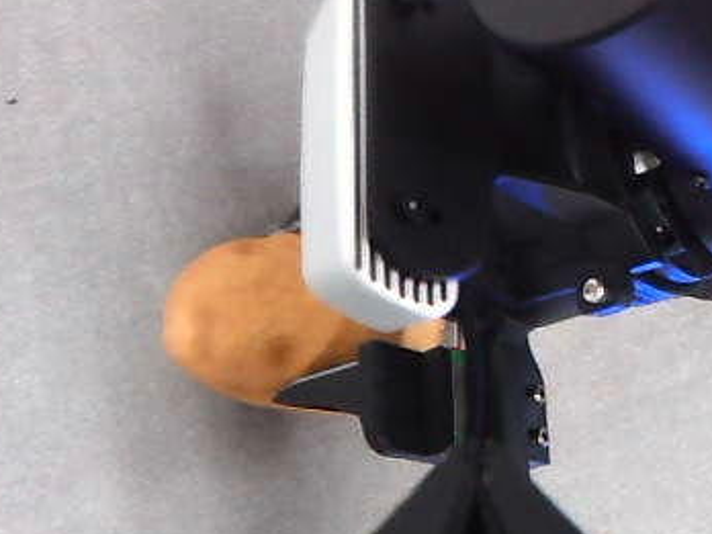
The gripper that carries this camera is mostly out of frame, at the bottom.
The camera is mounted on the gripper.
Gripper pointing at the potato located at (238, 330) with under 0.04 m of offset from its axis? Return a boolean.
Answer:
False
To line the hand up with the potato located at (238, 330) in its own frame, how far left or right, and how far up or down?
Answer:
0.077 m left / 0.047 m down
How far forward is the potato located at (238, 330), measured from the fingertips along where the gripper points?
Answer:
About 0.168 m
